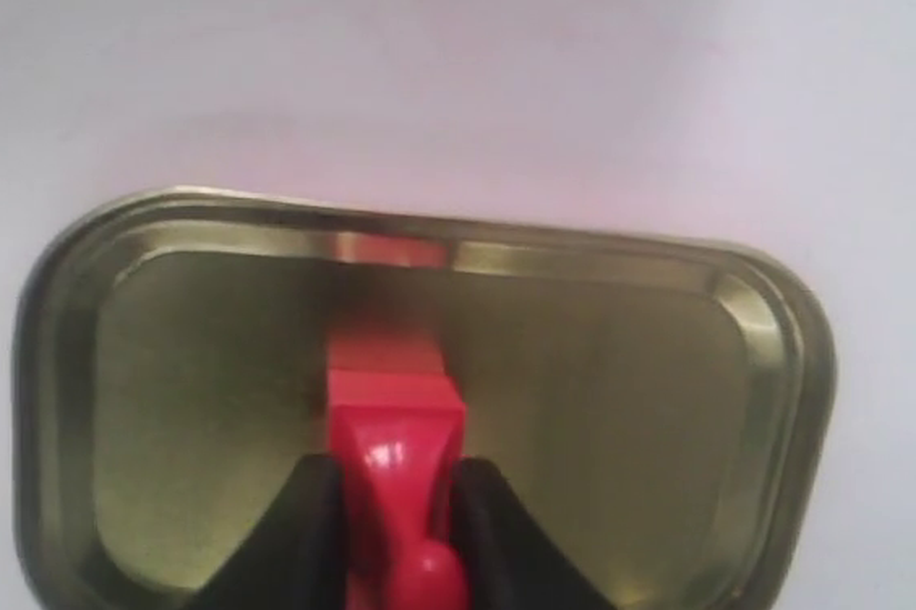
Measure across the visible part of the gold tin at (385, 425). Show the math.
Real span ≈ 14.2 cm
Edges: (17, 420), (823, 433)
Span in pixels = √((823 − 17)² + (433 − 420)²) = 806 px
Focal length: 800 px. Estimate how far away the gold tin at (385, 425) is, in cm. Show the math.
Distance from the camera = focal length × real span / span in pixels = 800 × 14.2 / 806 = 14.1 cm
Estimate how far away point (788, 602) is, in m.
0.160
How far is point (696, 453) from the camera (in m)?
0.149
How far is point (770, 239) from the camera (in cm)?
14.3
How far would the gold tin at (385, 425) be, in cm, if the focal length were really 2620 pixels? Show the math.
Distance from the camera = focal length × real span / span in pixels = 2620 × 14.2 / 806 = 46.2 cm
